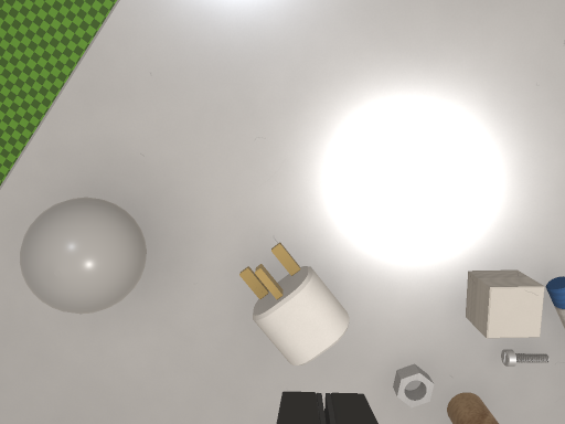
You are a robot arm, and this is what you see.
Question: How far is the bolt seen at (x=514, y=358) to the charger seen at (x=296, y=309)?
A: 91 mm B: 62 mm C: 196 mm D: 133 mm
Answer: D

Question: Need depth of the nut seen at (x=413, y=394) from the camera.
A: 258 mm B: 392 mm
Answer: A

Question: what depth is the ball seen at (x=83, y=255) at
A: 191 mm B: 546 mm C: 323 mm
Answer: A

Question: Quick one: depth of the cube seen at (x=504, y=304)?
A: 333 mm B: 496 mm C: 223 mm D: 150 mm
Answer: C

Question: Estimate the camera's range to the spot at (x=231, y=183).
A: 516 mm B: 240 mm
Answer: B

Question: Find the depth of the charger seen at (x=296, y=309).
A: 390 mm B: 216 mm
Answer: B

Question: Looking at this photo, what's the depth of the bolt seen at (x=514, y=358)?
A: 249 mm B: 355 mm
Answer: A

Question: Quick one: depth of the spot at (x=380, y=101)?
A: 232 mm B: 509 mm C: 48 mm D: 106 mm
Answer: A

